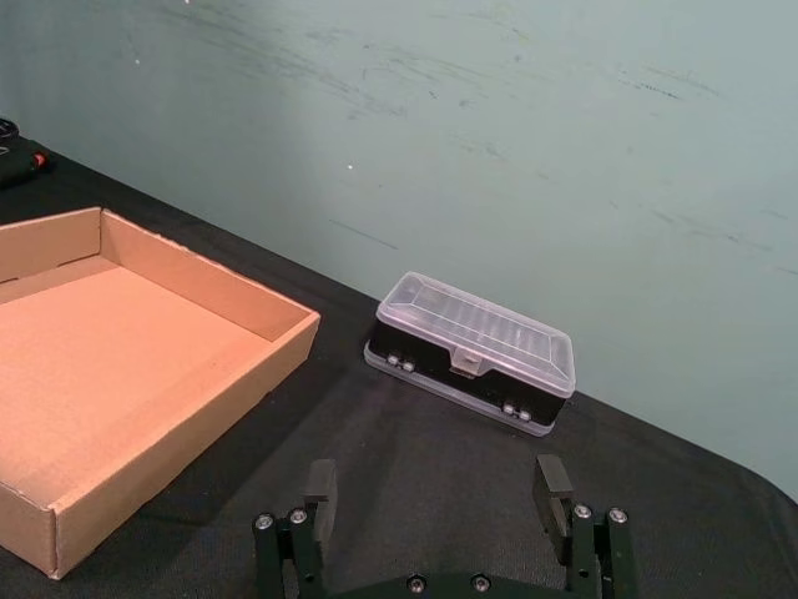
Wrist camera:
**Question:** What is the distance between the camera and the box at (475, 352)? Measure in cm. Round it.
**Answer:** 35 cm.

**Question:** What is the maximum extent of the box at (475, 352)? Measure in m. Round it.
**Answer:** 0.15 m.

